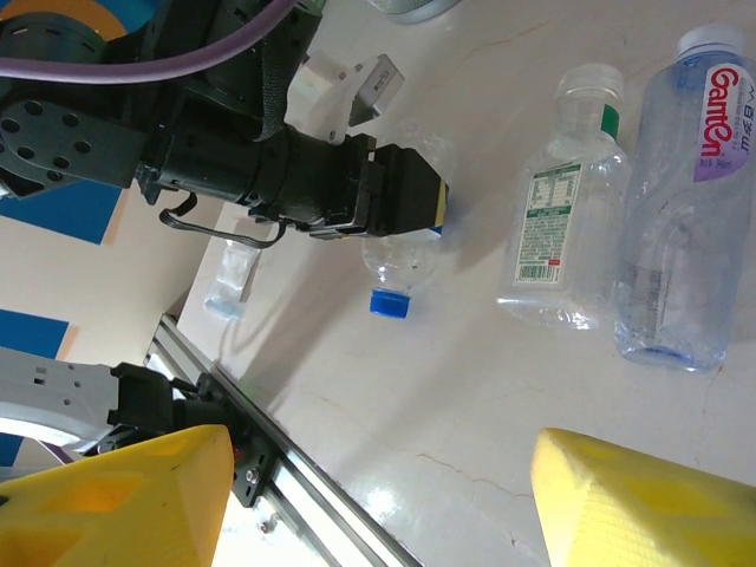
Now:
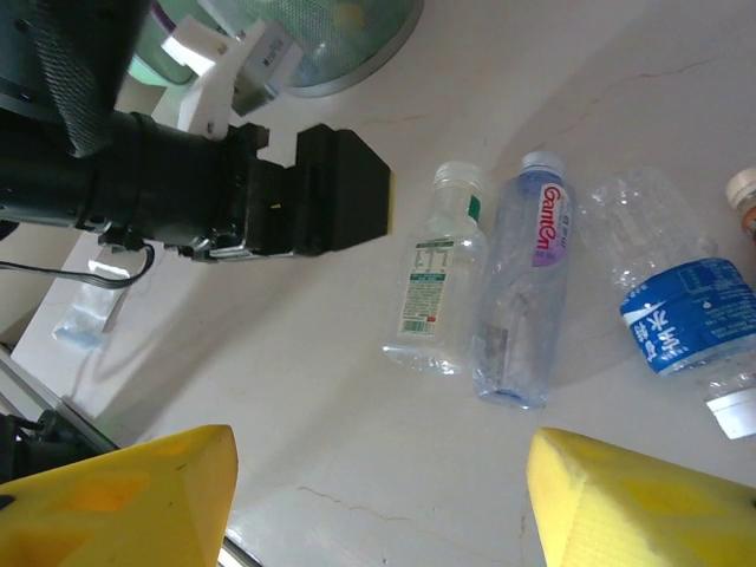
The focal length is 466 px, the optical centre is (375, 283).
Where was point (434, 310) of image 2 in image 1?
[557, 250]
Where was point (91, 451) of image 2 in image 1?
[236, 410]
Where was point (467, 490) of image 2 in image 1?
hidden
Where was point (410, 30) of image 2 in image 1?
out of view
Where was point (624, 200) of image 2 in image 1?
out of view
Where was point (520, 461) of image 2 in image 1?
[686, 437]
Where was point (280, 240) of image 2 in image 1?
moved
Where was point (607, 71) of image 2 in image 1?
out of view
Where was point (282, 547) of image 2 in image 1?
[405, 514]
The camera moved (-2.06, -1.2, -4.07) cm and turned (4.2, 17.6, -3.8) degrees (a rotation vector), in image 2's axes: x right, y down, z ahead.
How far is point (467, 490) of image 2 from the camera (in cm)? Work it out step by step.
Same point in image 1: hidden, so can't triangulate
Depth by eye ≈ 31.4 cm
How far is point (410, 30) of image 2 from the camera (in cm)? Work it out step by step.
Same point in image 1: out of view, so can't triangulate
Depth by eye ≈ 50.7 cm
